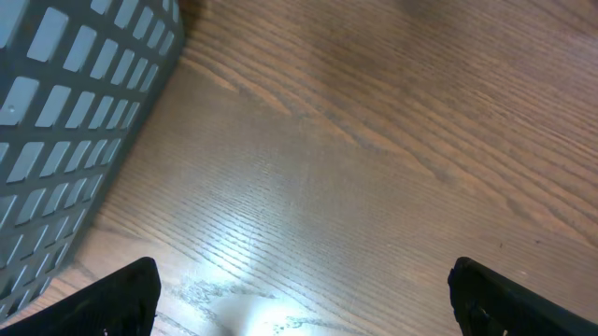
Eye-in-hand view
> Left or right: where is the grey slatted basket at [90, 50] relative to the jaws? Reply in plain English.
For alignment with the grey slatted basket at [90, 50], the direction of travel is left.
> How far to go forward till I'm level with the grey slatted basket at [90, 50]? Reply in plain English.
In the gripper's forward direction, the gap from the tips to the grey slatted basket at [90, 50] measures 11.8 cm.
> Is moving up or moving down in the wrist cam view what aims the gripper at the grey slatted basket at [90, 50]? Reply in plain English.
In image space, the end effector points at the grey slatted basket at [90, 50] after moving up.
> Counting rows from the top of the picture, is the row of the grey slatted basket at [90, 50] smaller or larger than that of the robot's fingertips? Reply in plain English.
The row number is smaller for the grey slatted basket at [90, 50].
